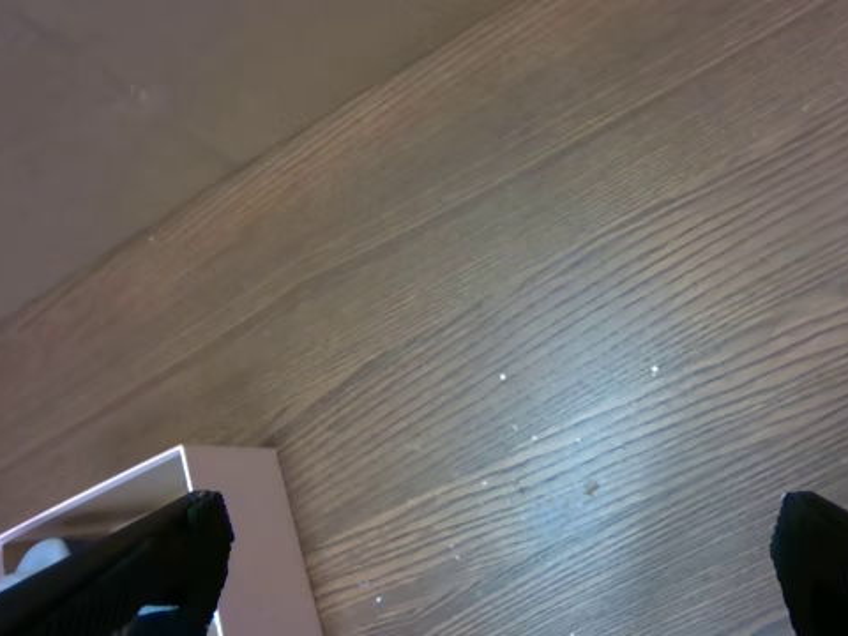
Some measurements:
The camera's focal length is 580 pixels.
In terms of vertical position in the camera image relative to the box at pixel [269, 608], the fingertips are further up.
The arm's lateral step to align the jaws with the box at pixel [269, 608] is 15.8cm to the left.
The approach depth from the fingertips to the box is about 20.4cm.
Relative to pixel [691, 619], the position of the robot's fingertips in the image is higher.
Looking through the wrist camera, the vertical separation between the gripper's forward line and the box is 28.1cm down.
